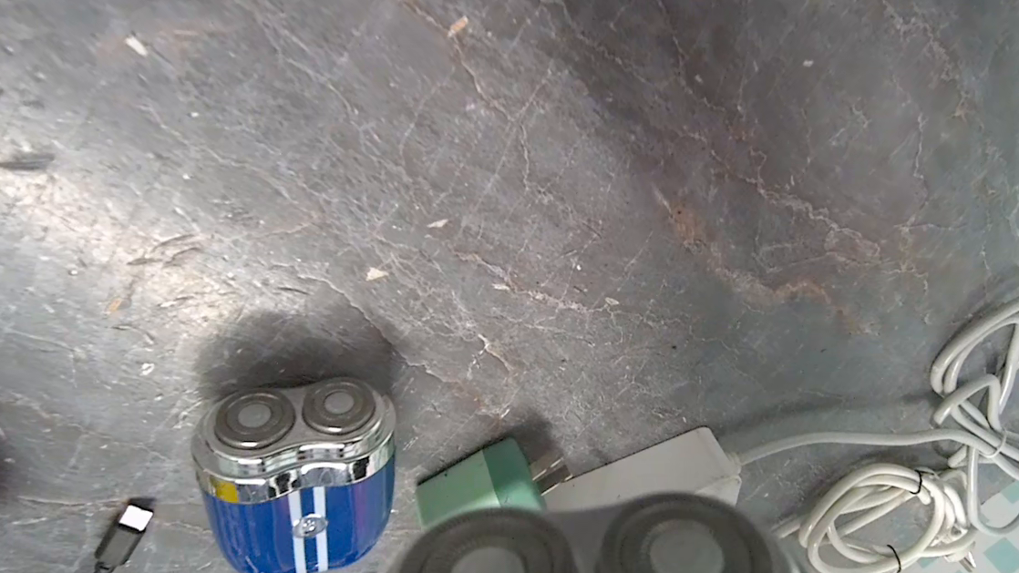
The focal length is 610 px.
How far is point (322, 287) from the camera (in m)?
0.18
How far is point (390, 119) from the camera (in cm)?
16.1
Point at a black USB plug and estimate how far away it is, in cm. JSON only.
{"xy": [125, 532], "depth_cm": 19.7}
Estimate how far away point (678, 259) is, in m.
0.24
